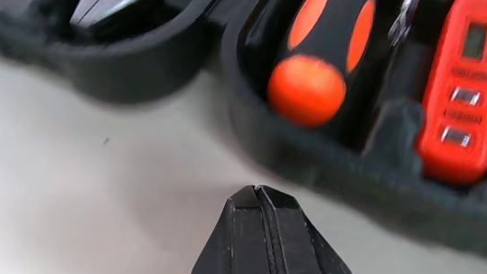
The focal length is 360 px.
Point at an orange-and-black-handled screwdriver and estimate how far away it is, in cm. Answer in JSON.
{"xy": [328, 36], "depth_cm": 9.3}
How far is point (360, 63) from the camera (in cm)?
10.0
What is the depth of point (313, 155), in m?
0.083
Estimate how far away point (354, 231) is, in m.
0.100
